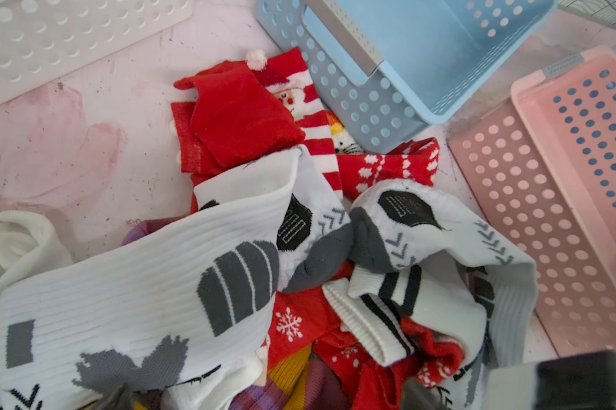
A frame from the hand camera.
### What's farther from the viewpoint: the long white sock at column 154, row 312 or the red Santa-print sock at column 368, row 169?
The red Santa-print sock is the more distant one.

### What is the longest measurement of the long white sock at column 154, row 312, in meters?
That's around 0.168 meters.

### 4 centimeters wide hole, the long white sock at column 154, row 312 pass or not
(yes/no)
No

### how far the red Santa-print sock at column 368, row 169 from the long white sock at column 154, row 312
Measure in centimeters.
Approximately 22.3 centimeters.

